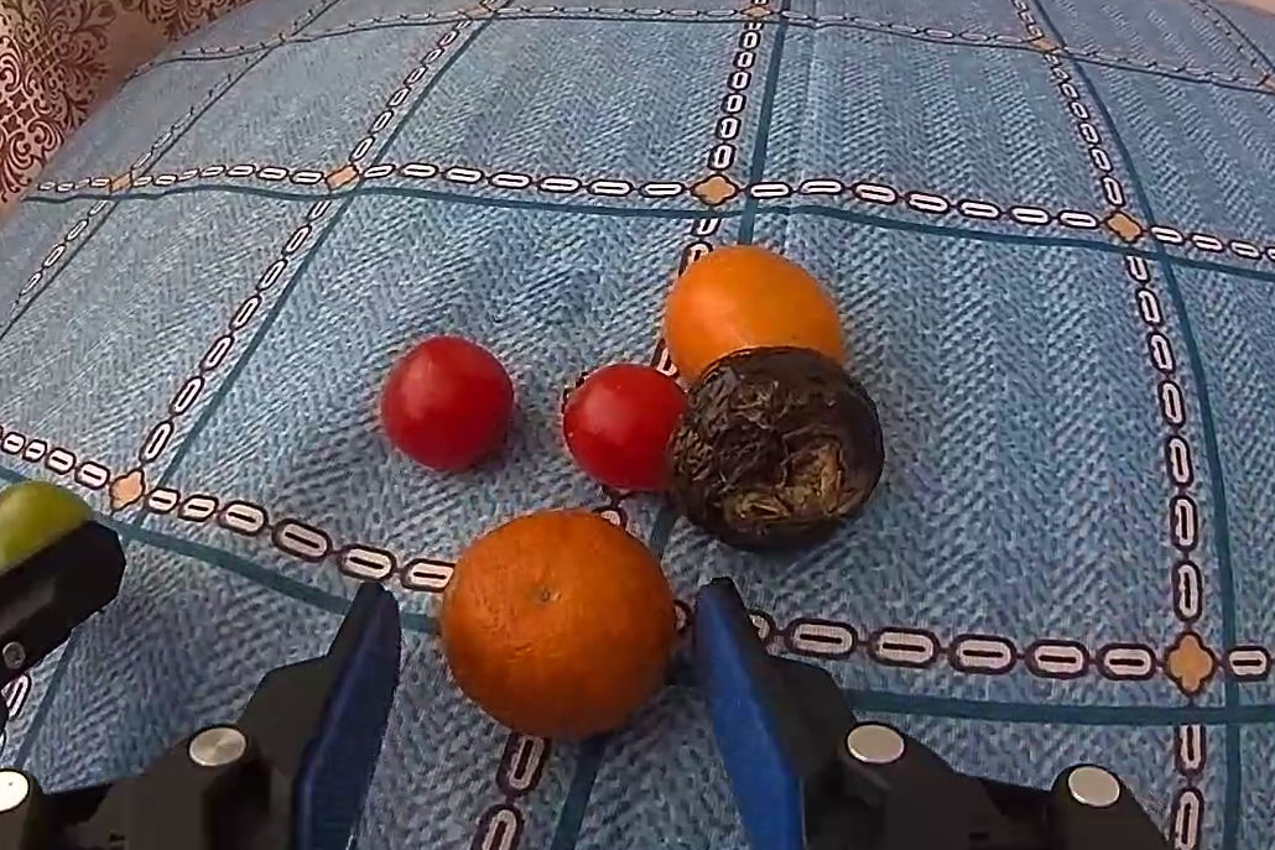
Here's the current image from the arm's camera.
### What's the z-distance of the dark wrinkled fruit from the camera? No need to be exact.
5 inches

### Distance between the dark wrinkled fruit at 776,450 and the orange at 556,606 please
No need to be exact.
2 inches

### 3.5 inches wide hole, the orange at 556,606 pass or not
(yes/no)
Yes

